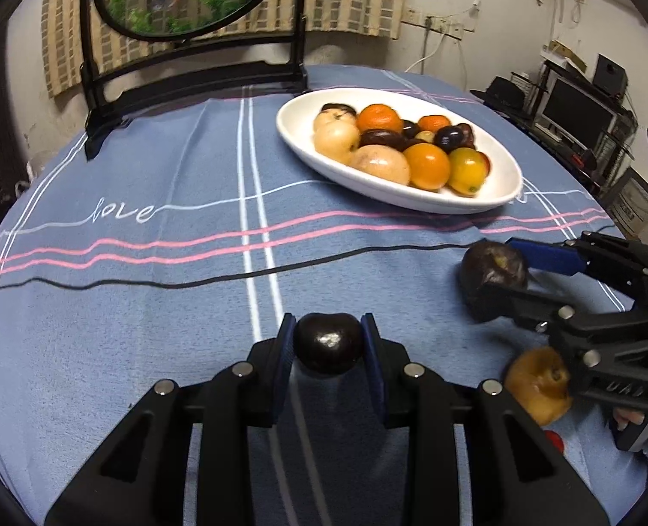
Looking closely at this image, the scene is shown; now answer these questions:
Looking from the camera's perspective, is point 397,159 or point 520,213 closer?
point 397,159

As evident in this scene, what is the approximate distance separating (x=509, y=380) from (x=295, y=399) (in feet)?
0.358

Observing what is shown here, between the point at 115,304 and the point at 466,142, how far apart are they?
0.306 metres

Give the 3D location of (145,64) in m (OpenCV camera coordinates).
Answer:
(-0.269, -0.292, 0.238)

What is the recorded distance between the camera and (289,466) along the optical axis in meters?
0.086

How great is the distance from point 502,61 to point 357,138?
1499 millimetres

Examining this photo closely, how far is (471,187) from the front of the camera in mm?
187

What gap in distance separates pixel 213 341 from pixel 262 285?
0.138 ft

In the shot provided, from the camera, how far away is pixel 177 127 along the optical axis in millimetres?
266

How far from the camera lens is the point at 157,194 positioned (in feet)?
0.606

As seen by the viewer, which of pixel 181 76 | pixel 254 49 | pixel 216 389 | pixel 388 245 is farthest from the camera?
pixel 254 49

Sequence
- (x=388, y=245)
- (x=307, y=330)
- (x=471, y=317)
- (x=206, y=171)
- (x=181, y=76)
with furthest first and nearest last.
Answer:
(x=181, y=76) > (x=206, y=171) > (x=388, y=245) > (x=471, y=317) > (x=307, y=330)

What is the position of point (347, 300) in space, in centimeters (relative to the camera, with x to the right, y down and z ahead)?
(1.3, 2.1, 14.2)

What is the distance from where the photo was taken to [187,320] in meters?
0.124

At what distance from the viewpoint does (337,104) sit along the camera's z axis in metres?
0.258

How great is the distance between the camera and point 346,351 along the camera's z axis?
10.6 cm

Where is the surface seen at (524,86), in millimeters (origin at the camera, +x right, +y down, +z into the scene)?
(1051, -910, 832)

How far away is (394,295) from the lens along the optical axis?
0.145 meters

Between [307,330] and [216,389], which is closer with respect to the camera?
[216,389]

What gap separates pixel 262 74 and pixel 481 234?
376 mm

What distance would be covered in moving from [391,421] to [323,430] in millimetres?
47

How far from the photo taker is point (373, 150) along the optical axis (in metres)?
0.175

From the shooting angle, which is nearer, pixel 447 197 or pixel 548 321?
pixel 548 321
